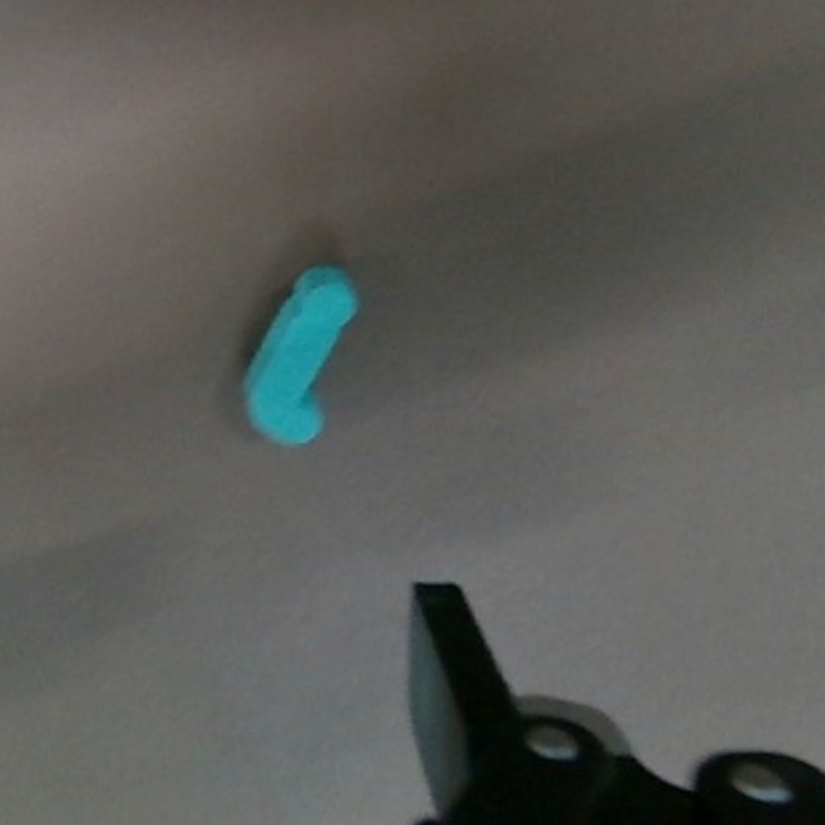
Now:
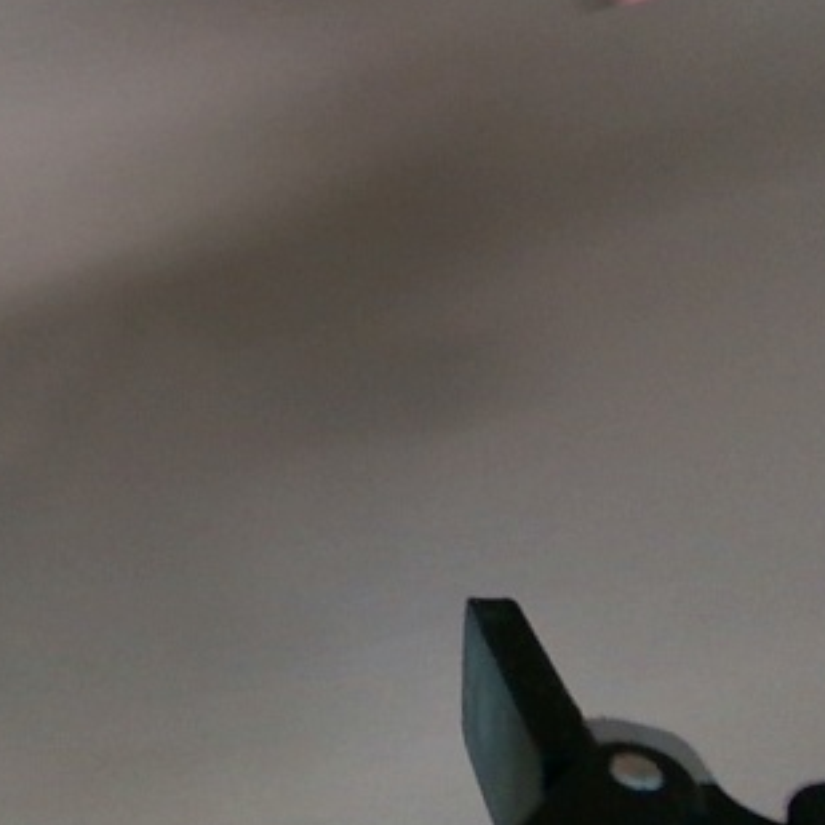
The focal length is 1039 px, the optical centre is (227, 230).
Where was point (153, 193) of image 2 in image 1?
out of view
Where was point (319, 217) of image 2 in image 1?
out of view
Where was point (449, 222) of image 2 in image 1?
out of view
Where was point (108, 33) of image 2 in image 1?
out of view
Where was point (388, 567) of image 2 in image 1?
out of view
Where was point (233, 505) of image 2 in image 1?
out of view
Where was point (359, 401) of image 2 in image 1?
out of view
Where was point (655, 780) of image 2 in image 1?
on the gripper
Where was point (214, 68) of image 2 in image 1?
out of view
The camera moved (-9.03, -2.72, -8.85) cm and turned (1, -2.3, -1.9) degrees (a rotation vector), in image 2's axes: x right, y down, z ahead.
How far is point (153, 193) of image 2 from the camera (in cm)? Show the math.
Same point in image 1: out of view, so can't triangulate
Depth ≈ 25.1 cm
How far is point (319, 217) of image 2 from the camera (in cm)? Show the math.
Same point in image 1: out of view, so can't triangulate
Depth ≈ 25.5 cm
